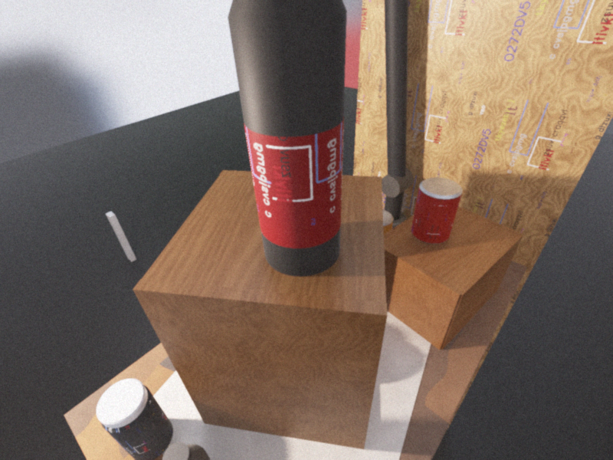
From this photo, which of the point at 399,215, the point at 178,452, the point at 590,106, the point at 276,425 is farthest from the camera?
the point at 399,215

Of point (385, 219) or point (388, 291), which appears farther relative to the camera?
point (385, 219)

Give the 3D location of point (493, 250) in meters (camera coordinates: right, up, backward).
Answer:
(0.350, -0.038, -0.620)

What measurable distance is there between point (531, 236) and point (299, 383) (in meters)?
0.655

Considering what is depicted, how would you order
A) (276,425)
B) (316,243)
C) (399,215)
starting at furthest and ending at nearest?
(399,215)
(276,425)
(316,243)

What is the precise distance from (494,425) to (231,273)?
5.003ft

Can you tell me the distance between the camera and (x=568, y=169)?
25.57 inches

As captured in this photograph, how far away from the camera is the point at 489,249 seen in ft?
2.040

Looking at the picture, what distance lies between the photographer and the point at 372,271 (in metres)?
0.355

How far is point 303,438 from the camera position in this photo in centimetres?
52.1

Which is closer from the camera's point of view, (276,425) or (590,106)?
(276,425)

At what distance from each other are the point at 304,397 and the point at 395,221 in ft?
1.934

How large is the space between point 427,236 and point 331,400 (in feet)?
1.152

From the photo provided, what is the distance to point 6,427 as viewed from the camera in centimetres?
143.5

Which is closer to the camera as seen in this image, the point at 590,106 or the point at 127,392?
the point at 127,392

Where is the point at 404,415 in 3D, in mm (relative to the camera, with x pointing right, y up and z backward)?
(161, -306, -545)

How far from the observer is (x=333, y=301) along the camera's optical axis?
0.323m

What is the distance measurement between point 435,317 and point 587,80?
489mm

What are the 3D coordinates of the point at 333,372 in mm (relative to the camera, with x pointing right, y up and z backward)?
(32, -166, -384)

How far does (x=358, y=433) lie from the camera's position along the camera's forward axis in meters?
0.476

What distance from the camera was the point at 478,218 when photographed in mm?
698

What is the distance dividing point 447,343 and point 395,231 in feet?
0.774

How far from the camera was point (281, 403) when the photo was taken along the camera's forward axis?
456 mm
